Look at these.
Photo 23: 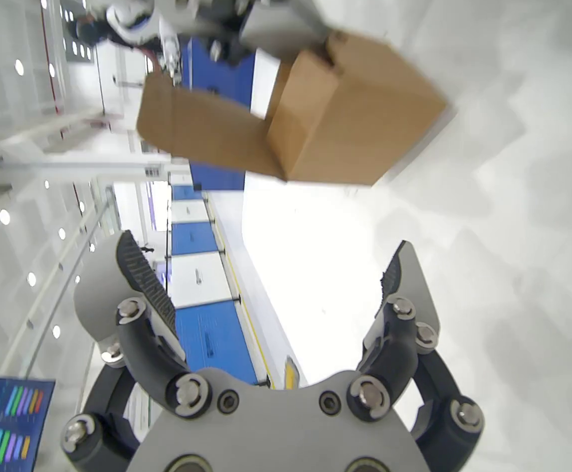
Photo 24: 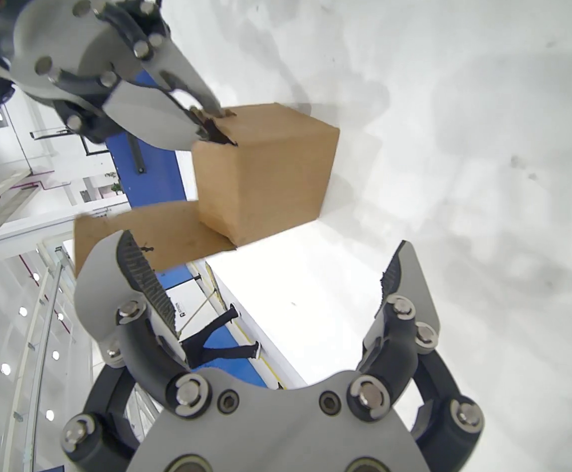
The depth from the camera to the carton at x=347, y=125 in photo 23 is 143 millimetres.
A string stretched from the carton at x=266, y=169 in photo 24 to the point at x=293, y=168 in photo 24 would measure 22 millimetres.
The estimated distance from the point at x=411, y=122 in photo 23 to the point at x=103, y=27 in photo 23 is 2519 millimetres.
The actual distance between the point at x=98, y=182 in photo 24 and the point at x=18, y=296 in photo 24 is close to 3941 millimetres.
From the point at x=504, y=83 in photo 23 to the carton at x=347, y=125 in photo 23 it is 91 millimetres.
